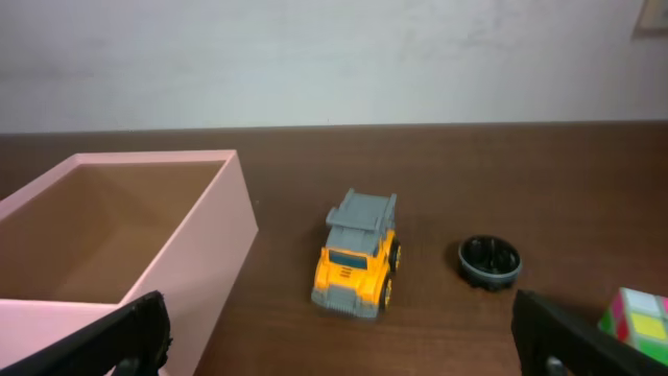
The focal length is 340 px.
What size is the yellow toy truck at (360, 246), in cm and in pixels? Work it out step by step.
True size: about 10.8 cm
Edges: (347, 314), (371, 195)
Apparent size = sqrt((371 - 347)^2 + (314 - 195)^2) = 121 px
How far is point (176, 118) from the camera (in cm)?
67.8
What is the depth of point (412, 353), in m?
0.254
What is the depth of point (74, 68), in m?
0.647
